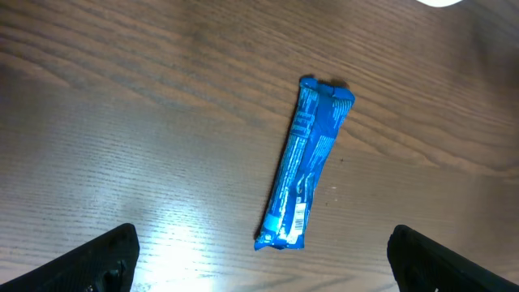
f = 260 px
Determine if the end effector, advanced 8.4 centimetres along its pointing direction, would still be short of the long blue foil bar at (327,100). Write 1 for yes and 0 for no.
1

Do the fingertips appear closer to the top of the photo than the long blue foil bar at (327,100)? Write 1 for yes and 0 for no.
0.

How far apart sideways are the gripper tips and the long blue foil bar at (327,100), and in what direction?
That's 6.7 centimetres to the right.

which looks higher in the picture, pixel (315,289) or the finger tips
In the picture, the finger tips appear higher than pixel (315,289).

